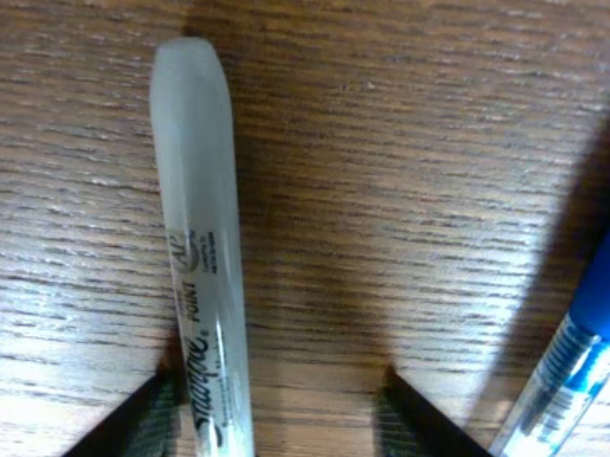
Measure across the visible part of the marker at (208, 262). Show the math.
Actual span ≈ 1.1 cm
Opposite edges: (171, 266), (240, 260)
Span in the image = sqrt((240 - 171)^2 + (266 - 260)^2) = 69 px
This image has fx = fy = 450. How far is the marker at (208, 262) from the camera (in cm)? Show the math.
Distance = focal length * actual span / span in the image = 450 * 1.1 / 69 = 7.2 cm
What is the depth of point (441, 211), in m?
0.075
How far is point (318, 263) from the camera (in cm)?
8.0
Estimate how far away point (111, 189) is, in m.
0.073
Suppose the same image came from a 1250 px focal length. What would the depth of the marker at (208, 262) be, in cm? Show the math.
Distance = focal length * actual span / span in the image = 1250 * 1.1 / 69 = 19.9 cm
